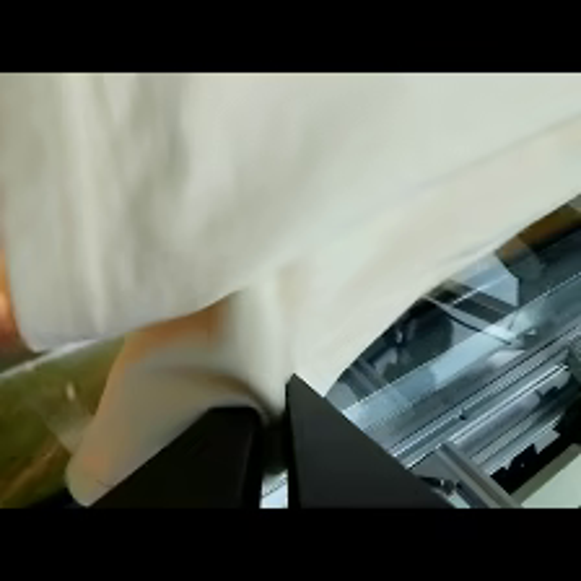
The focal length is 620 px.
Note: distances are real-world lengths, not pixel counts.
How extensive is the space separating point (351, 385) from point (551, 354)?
254mm

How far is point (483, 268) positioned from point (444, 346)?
0.061 m

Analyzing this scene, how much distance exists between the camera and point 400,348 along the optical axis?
1.373 ft

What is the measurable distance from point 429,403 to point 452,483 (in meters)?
0.061

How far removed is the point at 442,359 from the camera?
1.443 ft

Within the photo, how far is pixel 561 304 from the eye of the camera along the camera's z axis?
1.730 ft

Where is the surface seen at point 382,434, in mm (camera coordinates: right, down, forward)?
(85, 102, 475)

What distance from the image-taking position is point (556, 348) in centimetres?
56.4

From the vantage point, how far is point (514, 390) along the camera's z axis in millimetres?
544

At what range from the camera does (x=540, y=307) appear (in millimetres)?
495

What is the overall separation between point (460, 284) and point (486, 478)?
15.0cm

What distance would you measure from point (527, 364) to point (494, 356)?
0.076 m

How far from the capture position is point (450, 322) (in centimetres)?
43.7

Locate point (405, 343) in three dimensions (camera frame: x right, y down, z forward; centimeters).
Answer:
(9.1, 2.9, 41.9)

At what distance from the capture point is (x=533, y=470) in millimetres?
747

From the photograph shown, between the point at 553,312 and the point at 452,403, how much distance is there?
0.398ft

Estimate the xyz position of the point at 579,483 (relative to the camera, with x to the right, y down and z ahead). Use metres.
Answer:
(0.388, 0.230, 0.783)

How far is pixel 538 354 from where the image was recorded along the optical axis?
56.0cm
